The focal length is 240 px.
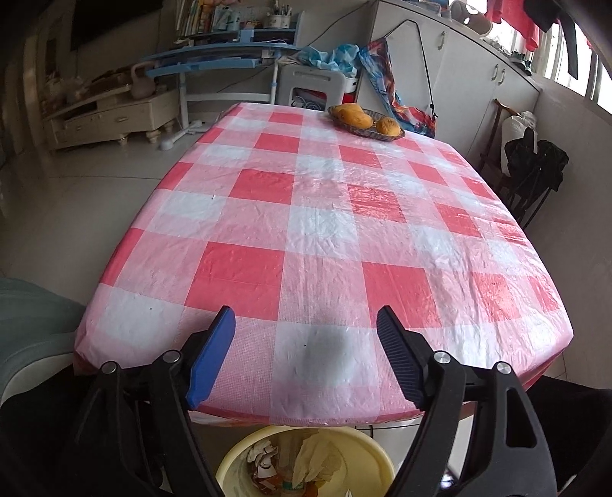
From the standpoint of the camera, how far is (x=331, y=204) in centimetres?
21.4

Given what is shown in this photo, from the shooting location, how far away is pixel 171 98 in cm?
108.5

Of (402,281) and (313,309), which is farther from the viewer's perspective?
(402,281)

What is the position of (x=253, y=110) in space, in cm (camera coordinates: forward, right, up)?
(37.6, -9.4, 25.5)

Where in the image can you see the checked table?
(314, 229)

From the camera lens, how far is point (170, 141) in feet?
3.714

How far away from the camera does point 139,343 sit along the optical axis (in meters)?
0.101

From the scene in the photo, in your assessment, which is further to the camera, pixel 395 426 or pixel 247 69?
pixel 247 69

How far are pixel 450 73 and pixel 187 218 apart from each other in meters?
1.451

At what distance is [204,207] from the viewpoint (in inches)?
7.30

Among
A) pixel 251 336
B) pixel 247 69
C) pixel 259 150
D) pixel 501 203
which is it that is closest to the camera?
pixel 251 336

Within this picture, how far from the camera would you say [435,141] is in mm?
439

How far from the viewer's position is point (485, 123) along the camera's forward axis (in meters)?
0.987

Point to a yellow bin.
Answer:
(378,462)

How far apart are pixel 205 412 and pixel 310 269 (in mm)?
112

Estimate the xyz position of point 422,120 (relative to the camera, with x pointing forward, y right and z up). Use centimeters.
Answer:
(103.6, 64.5, 70.0)

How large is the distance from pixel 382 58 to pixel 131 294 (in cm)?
131.9

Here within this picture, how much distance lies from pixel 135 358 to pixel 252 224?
0.421ft

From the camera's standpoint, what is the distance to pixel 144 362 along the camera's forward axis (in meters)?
0.095
